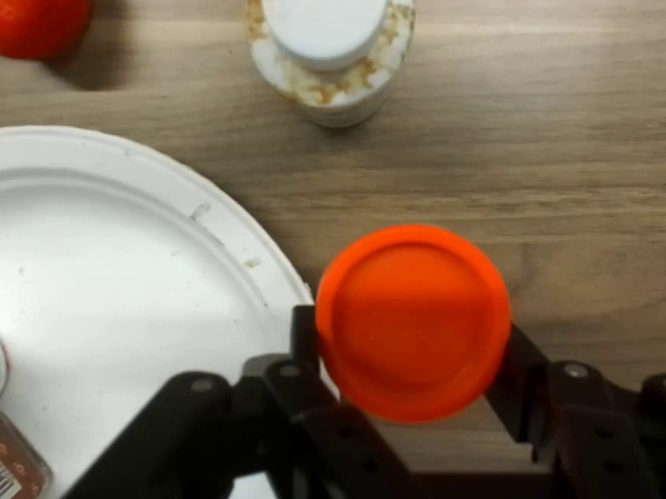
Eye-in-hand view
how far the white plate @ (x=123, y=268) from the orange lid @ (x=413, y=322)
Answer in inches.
5.1 in

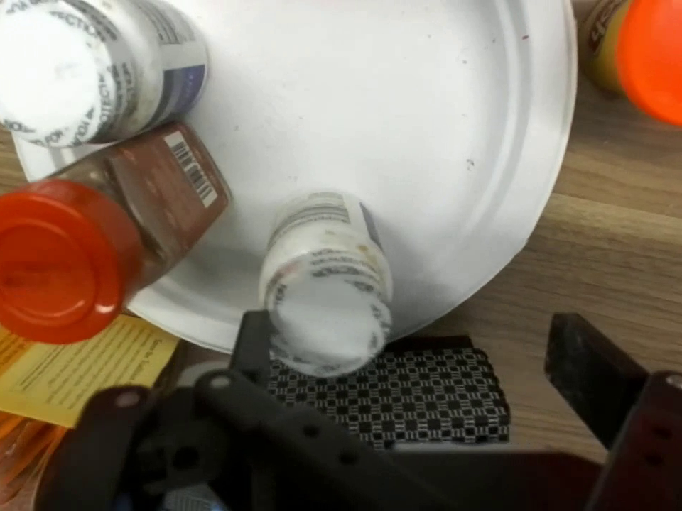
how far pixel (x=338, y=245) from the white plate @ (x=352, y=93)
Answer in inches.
3.4 in

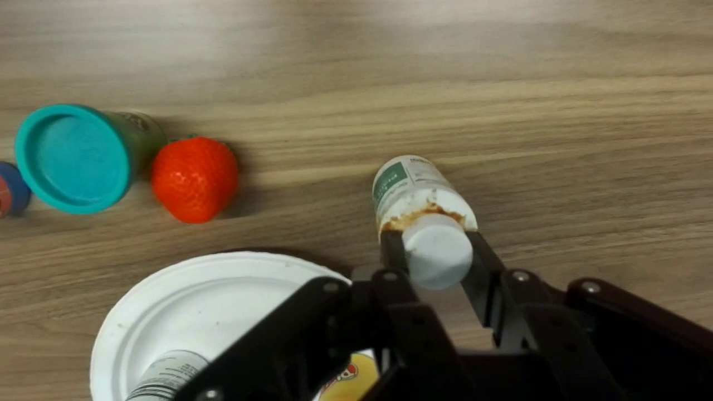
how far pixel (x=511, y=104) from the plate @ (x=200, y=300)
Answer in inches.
8.9 in

